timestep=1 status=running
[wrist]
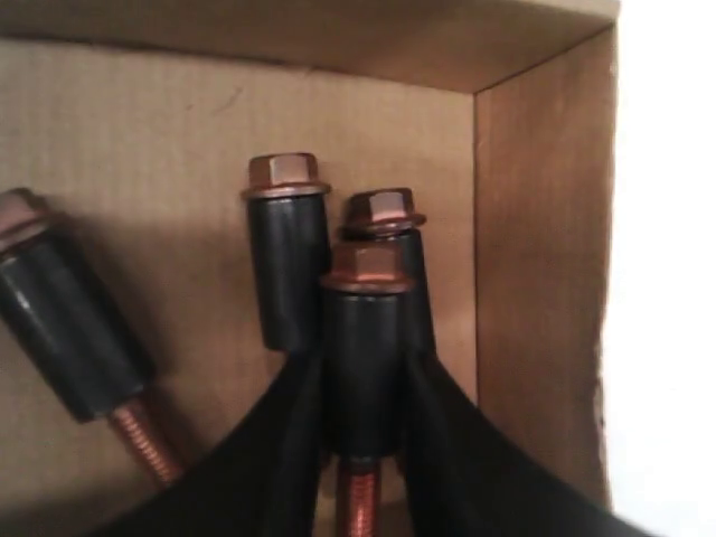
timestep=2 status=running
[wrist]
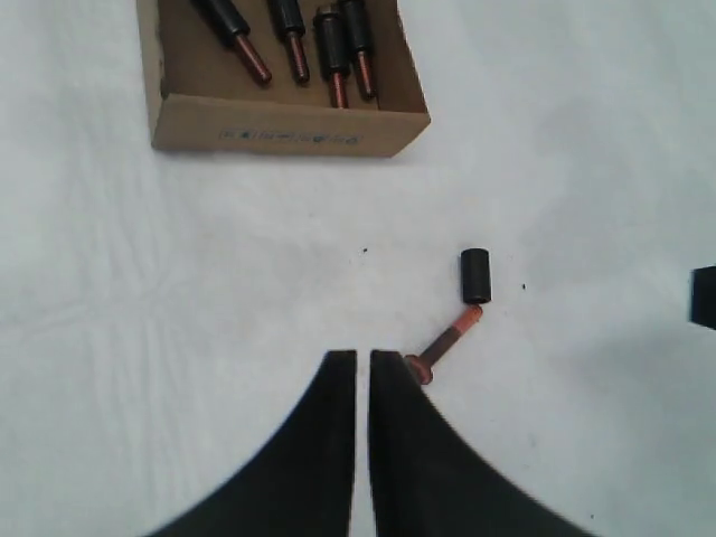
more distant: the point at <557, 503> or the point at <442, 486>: the point at <557, 503>
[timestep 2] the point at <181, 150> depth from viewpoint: 31.9 centimetres
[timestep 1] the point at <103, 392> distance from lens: 10.5 centimetres
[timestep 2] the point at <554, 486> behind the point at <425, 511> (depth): 27.5 centimetres
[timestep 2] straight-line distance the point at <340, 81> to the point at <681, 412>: 33.5 centimetres
